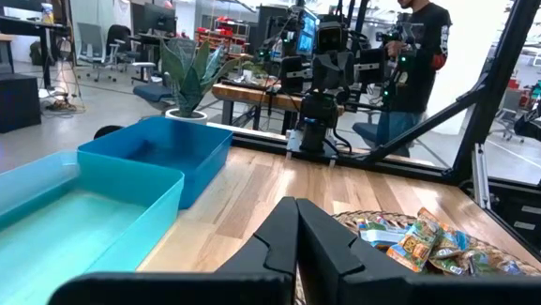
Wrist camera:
Question: Measured from the camera, is point (459,222) farther than point (152,269)?
(A) No (B) Yes
Answer: B

Question: When you look at this photo, can you tell me which of the two, point (81,42) or point (514,169), is positioned farther away from the camera that took it?
(A) point (514,169) (B) point (81,42)
Answer: B

Question: Point (197,265) — depth?
(A) 35.0 centimeters (B) 22.6 centimeters
Answer: A

Question: Compute the norm of the vector from point (380,202) to point (152,269).
(A) 118.2 centimeters (B) 194.5 centimeters (C) 71.8 centimeters (D) 43.6 centimeters
Answer: D

Question: From the camera's point of view, which is nearer: point (390,221) or point (380,202)?
(A) point (380,202) (B) point (390,221)
Answer: B

